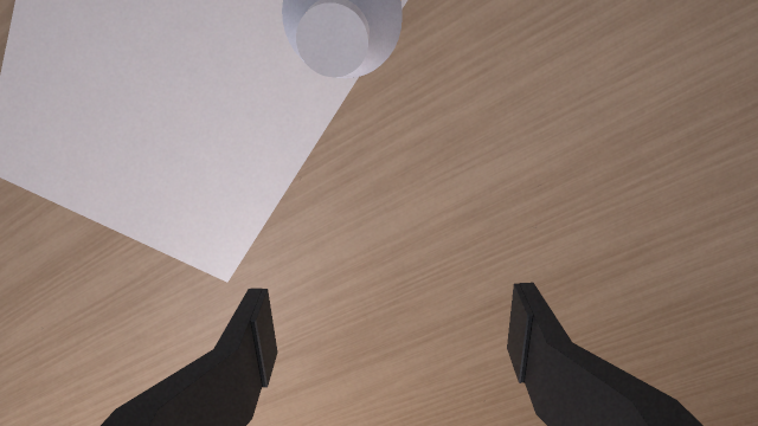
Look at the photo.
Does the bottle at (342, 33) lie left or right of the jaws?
Left.
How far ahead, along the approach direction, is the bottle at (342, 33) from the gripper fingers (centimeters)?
Roughly 9.4 cm.
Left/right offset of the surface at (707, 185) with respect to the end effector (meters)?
Right by 0.264 m.
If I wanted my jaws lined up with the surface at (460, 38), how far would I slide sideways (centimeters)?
Right by 5.1 cm.
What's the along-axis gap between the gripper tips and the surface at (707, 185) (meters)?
Roughly 0.251 m.
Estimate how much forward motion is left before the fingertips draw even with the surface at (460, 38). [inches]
Roughly 9.4 in.
